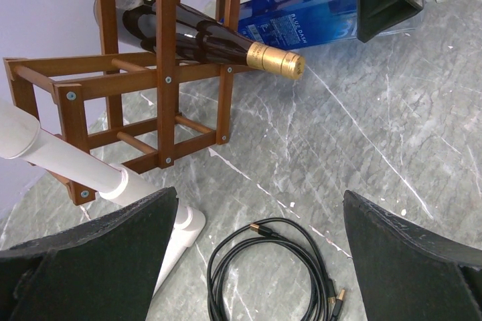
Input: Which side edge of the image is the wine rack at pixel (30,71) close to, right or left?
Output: left
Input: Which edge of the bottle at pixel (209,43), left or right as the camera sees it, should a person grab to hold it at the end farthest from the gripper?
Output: left
